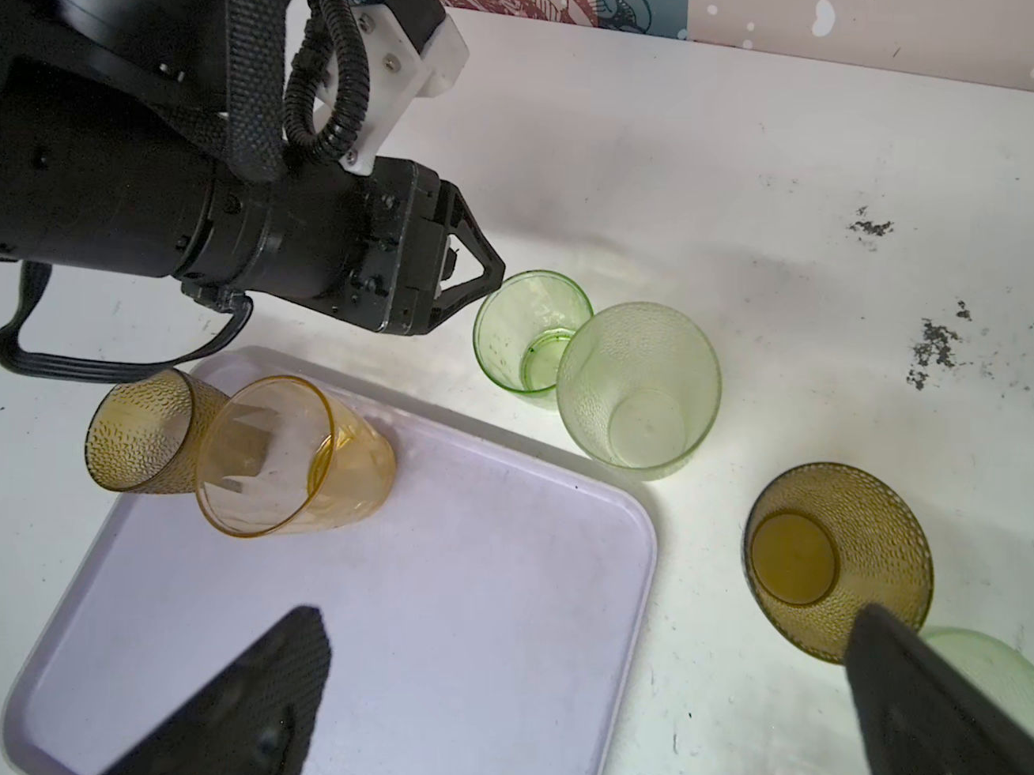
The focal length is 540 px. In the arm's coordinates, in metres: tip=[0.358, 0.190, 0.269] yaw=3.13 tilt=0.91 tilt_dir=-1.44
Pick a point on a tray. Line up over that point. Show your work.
Tray: at (482, 594)
Spot straight below the gripper: (657, 599)
Gap right in the image ≈ -0.109 m
Gap up in the image ≈ 0.003 m
Image right, in the arm's axes = (cos(yaw), sin(yaw)) = (cos(3.13), sin(3.13)) = (-1.000, 0.012)
Image up, in the arm's axes = (-sin(yaw), cos(yaw)) = (-0.012, -1.000)
Move = gap right * image right + gap up * image up = -0.109 * (-1.000, 0.012) + 0.003 * (-0.012, -1.000) = (0.109, -0.004) m
New position = tip + move = (0.358, 0.190) + (0.109, -0.004) = (0.467, 0.186) m
Distance to move = sqrt(0.109^2 + (-0.004)^2) = 0.109 m
Lined up before moving (within 0.02 m)? 0.109 >= 0.02, so no
